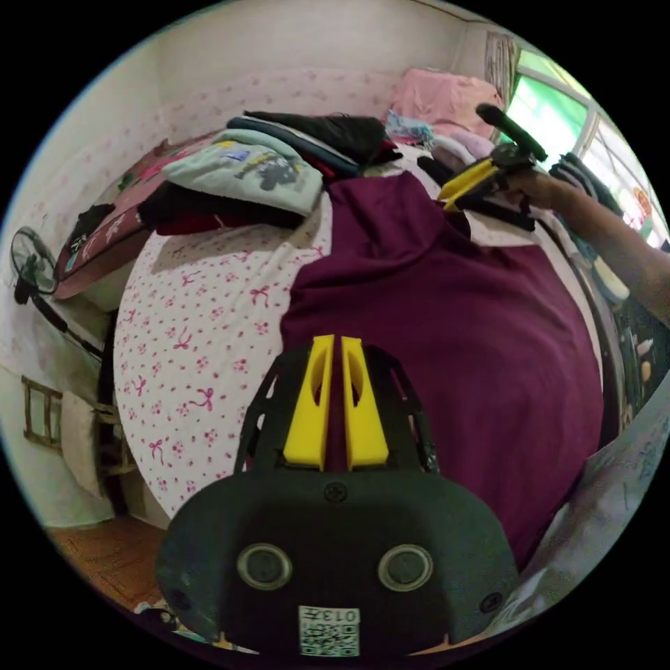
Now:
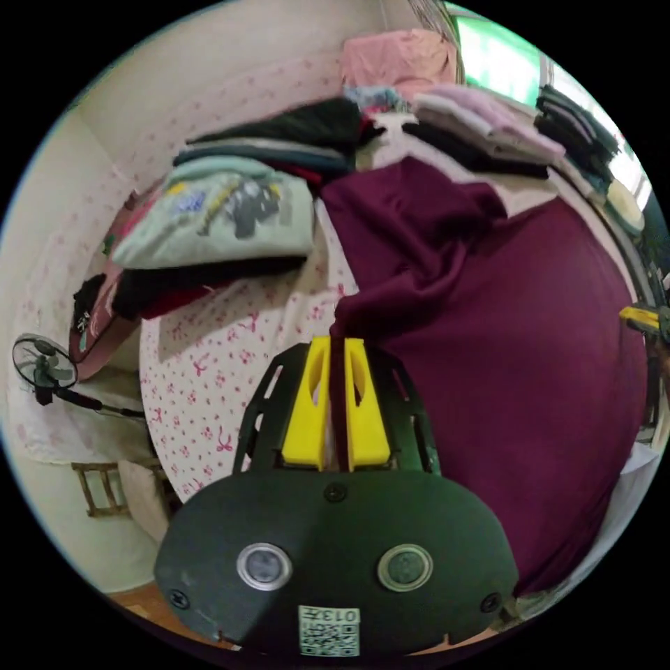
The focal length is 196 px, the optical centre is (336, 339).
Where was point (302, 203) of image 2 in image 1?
[314, 183]
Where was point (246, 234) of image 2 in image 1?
[268, 188]
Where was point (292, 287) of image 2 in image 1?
[284, 239]
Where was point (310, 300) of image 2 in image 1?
[295, 251]
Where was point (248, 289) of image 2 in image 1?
[249, 234]
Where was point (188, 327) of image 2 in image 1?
[188, 251]
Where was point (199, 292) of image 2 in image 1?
[212, 225]
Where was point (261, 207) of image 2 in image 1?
[284, 175]
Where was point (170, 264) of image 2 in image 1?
[204, 189]
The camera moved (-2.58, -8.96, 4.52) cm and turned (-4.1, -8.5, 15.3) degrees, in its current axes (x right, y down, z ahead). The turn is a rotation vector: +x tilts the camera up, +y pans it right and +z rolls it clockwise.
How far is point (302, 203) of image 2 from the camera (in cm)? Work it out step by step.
Same point in image 1: (314, 183)
Lens distortion: too large to triangulate
Estimated depth ≈ 19.1 cm
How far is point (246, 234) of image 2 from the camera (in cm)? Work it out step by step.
Same point in image 1: (268, 188)
Lens distortion: too large to triangulate
Estimated depth ≈ 17.3 cm
